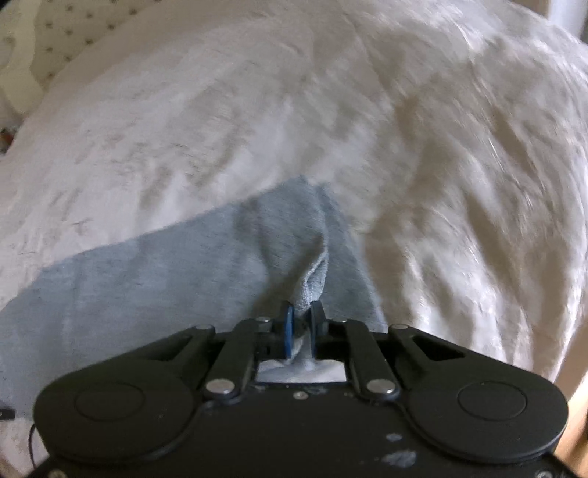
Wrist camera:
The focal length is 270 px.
Prompt: what depth is the spot at pixel (217, 92) at
No need to be exact.
Response: 30 centimeters

Prompt: distance camera the spot at pixel (424, 52)
No need to be exact.
Response: 21 centimeters

Prompt: Which one is farther, camera-wise: the spot at pixel (283, 14) or the spot at pixel (400, 135)?
Response: the spot at pixel (283, 14)

Prompt: Quick one: depth of the spot at pixel (307, 175)? No need to be exact.
Response: 22 centimeters

Prompt: Find the distance between the spot at pixel (402, 123) and the camera. No need to be exact.
Response: 21 centimeters

Prompt: Estimate the camera's range to the spot at pixel (318, 140). No need to be exact.
Response: 23 centimeters

